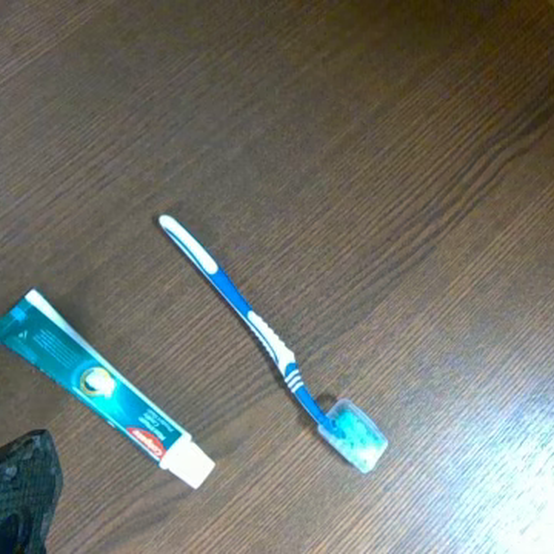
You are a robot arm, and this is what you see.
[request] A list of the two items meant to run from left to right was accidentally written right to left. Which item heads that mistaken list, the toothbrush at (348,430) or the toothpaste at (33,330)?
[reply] the toothbrush
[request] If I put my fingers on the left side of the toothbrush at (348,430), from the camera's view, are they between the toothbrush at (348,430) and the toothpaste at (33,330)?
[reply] yes
